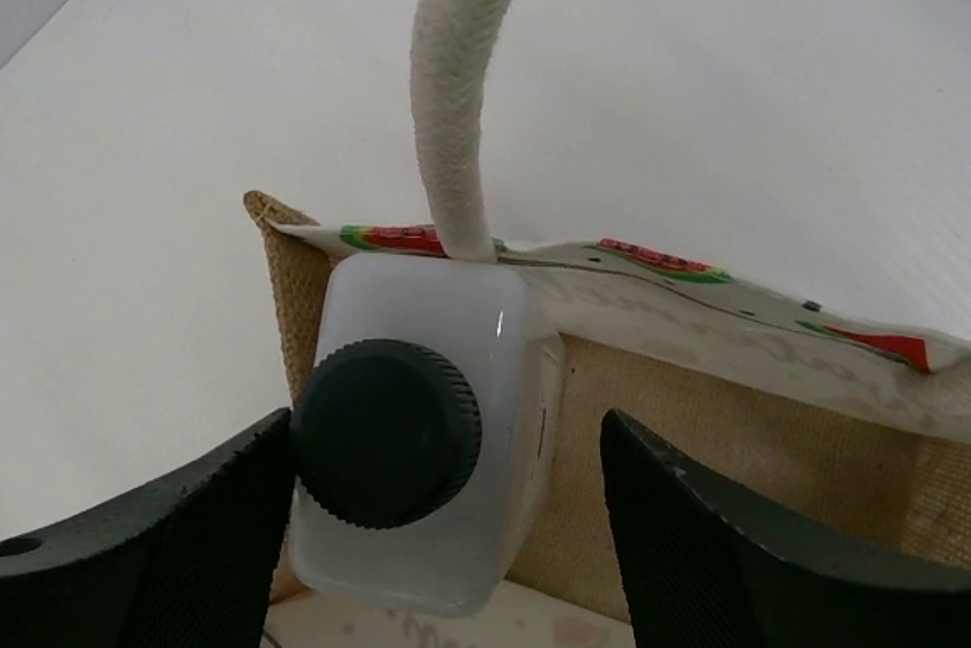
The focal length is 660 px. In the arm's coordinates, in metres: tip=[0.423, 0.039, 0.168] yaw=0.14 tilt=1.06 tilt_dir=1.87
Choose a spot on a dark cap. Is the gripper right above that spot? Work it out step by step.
Dark cap: pixel (413, 426)
Spot straight below the gripper: (446, 420)
Offset right in the image ≈ 0.002 m
Offset up in the image ≈ -0.001 m
Image right, in the arm's axes = (cos(yaw), sin(yaw)) = (cos(0.14), sin(0.14)) = (0.990, 0.140)
Image up, in the arm's axes = (-sin(yaw), cos(yaw)) = (-0.140, 0.990)
Move = offset right * image right + offset up * image up = 0.002 * (0.990, 0.140) + (-0.001) * (-0.140, 0.990) = (0.002, -0.001) m
New position = tip + move = (0.423, 0.039) + (0.002, -0.001) = (0.425, 0.038) m
Distance to move = sqrt(0.002^2 + (-0.001)^2) = 0.002 m
Lined up (within 0.02 m)? 0.002 < 0.02, so yes
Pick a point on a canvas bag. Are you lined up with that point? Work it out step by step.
Canvas bag: pixel (734, 426)
Spot straight below the gripper: (446, 420)
Offset right in the image ≈ 0.079 m
Offset up in the image ≈ 0.002 m
Image right, in the arm's axes = (cos(yaw), sin(yaw)) = (cos(0.14), sin(0.14)) = (0.990, 0.140)
Image up, in the arm's axes = (-sin(yaw), cos(yaw)) = (-0.140, 0.990)
Move = offset right * image right + offset up * image up = 0.079 * (0.990, 0.140) + 0.002 * (-0.140, 0.990) = (0.078, 0.013) m
New position = tip + move = (0.423, 0.039) + (0.078, 0.013) = (0.501, 0.052) m
Distance to move = sqrt(0.078^2 + 0.013^2) = 0.079 m
Lined up (within 0.02 m)? 0.079 >= 0.02, so no
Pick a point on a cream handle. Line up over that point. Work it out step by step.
Cream handle: pixel (464, 73)
Spot straight below the gripper: (446, 420)
Offset right in the image ≈ 0.022 m
Offset up in the image ≈ 0.042 m
Image right, in the arm's axes = (cos(yaw), sin(yaw)) = (cos(0.14), sin(0.14)) = (0.990, 0.140)
Image up, in the arm's axes = (-sin(yaw), cos(yaw)) = (-0.140, 0.990)
Move = offset right * image right + offset up * image up = 0.022 * (0.990, 0.140) + 0.042 * (-0.140, 0.990) = (0.016, 0.045) m
New position = tip + move = (0.423, 0.039) + (0.016, 0.045) = (0.439, 0.084) m
Distance to move = sqrt(0.016^2 + 0.045^2) = 0.048 m
Lined up already (within 0.02 m)? 0.048 >= 0.02, so no
